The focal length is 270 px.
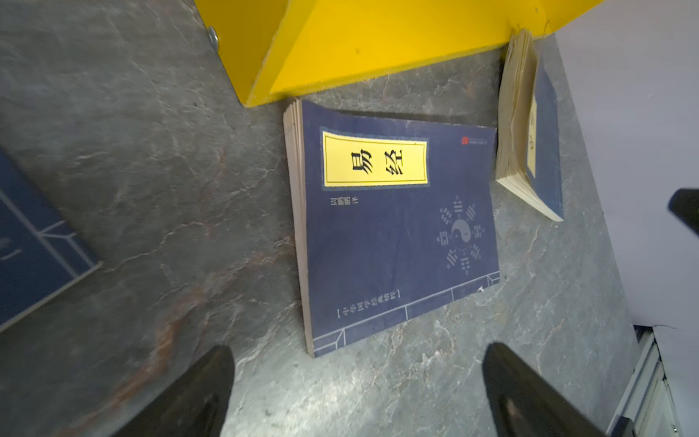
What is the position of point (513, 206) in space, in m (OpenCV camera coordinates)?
(0.180, -0.013, 0.298)

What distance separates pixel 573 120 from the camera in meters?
0.440

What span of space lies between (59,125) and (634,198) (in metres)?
0.665

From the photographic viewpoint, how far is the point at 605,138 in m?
0.439

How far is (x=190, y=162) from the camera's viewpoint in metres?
0.139

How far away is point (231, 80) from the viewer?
0.152m

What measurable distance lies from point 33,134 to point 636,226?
0.687 metres

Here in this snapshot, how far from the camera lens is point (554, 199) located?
32.7 centimetres

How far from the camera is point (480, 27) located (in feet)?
0.954

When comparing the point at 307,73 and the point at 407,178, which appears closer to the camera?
the point at 307,73

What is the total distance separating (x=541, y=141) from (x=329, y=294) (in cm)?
31.4

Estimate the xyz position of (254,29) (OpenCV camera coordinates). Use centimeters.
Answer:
(-4.1, -7.6, 11.4)

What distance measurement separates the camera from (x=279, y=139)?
0.166 metres

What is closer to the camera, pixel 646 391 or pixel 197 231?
pixel 197 231

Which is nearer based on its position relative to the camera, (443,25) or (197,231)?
(197,231)

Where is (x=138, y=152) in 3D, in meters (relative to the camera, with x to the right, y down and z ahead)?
(-0.098, -0.029, 0.128)

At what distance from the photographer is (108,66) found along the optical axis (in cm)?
12.5

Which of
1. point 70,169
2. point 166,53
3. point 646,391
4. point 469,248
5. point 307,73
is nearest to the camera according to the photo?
point 70,169

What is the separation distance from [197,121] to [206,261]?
0.224 feet

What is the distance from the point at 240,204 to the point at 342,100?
102mm

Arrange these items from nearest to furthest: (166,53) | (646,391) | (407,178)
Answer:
1. (166,53)
2. (407,178)
3. (646,391)

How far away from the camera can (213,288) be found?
13.7 cm

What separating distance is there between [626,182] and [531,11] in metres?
0.298
